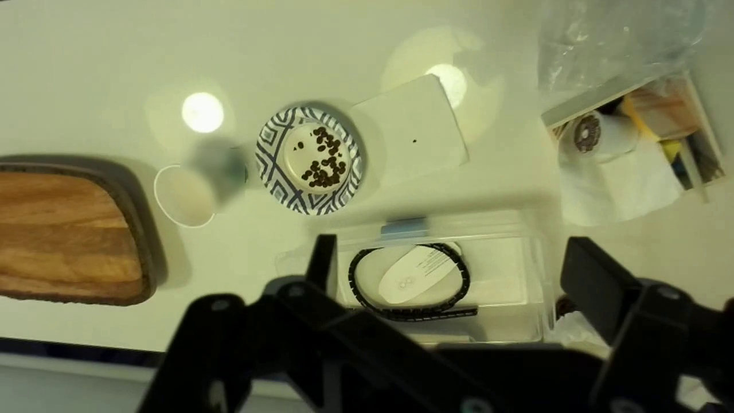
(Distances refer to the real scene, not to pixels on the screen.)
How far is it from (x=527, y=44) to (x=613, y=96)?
111 mm

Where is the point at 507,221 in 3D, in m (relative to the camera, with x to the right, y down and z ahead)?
(0.183, 0.018, 0.565)

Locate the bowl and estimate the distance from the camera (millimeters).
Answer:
(291, 148), 597 millimeters

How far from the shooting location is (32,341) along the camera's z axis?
39.52 inches

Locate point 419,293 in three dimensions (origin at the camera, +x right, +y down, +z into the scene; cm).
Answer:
(7.5, 13.2, 64.4)

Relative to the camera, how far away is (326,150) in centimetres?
58.6

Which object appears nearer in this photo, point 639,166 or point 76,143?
point 639,166

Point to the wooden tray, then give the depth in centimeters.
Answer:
[63,236], 73.2 centimeters

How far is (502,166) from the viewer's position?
53.6 cm

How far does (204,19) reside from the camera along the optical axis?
0.556 metres

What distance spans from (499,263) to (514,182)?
0.123 meters

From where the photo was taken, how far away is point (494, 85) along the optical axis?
49.8 centimetres

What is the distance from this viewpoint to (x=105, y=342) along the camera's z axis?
2.978 ft

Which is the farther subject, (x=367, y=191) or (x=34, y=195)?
(x=34, y=195)

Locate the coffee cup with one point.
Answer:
(187, 194)

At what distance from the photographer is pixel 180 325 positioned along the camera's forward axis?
0.328 ft

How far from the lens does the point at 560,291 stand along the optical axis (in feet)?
1.924

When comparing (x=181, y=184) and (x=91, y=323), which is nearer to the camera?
(x=181, y=184)

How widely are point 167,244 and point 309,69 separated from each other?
41.4 cm

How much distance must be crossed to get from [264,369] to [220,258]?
649 millimetres
